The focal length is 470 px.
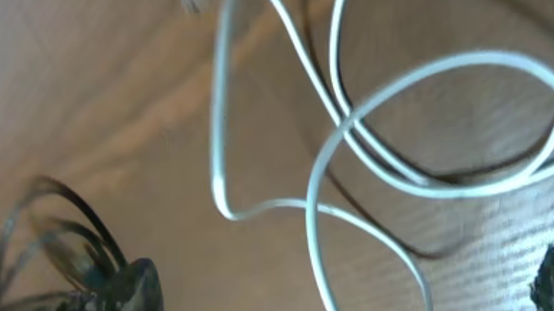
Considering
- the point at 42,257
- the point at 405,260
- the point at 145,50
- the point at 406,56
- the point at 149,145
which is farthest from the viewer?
the point at 42,257

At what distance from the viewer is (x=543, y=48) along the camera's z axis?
0.134 meters

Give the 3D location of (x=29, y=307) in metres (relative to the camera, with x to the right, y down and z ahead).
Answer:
(-0.224, 0.139, 0.465)

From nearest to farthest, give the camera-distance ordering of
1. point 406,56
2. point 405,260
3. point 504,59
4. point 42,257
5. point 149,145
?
point 504,59
point 406,56
point 405,260
point 149,145
point 42,257

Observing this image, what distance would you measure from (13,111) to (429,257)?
1.018 feet

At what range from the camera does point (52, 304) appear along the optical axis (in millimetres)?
432

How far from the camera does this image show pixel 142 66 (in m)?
0.253

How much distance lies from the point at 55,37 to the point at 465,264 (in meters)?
0.262

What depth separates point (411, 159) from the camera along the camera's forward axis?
17.6cm

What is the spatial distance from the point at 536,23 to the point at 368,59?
0.060 meters

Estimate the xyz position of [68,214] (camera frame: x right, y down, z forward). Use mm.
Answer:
(-149, 42, 359)

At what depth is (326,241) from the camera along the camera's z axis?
0.712 ft

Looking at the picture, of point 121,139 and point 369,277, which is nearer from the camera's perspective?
point 369,277

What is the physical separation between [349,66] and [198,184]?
0.117 metres

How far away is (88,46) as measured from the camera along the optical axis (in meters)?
0.276

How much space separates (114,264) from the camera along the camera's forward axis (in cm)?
34.3

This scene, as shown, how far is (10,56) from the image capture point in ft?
1.088

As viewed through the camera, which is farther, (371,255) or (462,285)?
(371,255)

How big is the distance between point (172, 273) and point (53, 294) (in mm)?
177

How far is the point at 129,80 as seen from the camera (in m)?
0.264

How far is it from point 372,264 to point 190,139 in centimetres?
11.3

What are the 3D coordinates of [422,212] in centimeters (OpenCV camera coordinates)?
(5.8, 2.3, 18.1)
